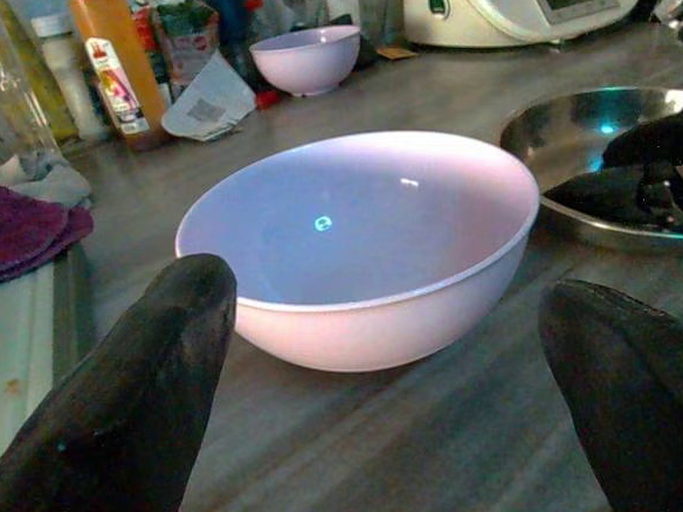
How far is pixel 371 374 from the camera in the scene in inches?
7.48

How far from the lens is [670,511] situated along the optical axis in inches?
2.45

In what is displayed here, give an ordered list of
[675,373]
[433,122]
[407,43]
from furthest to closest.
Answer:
[407,43] > [433,122] > [675,373]

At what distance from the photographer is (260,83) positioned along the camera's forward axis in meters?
0.602

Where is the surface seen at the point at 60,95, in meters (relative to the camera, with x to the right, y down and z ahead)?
(-0.318, -0.182, 0.544)

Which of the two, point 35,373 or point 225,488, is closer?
point 225,488

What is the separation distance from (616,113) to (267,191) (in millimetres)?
235

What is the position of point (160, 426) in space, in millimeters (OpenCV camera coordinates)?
(-25, 24, 66)

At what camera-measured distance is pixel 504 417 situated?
16.3 cm

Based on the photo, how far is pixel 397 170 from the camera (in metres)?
0.247

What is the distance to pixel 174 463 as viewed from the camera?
72 millimetres

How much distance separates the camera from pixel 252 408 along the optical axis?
18.7 cm

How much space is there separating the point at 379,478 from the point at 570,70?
0.504 metres

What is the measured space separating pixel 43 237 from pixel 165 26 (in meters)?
0.323

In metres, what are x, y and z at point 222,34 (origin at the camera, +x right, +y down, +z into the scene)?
(-0.151, -0.283, 0.609)

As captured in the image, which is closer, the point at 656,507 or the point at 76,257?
the point at 656,507

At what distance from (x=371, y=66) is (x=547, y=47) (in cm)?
23.3

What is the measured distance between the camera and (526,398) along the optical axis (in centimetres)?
16.8

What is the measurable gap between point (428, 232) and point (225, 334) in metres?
0.156

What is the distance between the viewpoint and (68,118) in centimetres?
55.7

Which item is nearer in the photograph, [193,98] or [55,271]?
[55,271]

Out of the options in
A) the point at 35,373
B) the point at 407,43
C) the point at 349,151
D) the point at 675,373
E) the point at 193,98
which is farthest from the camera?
the point at 407,43

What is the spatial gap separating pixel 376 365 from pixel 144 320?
0.336 ft
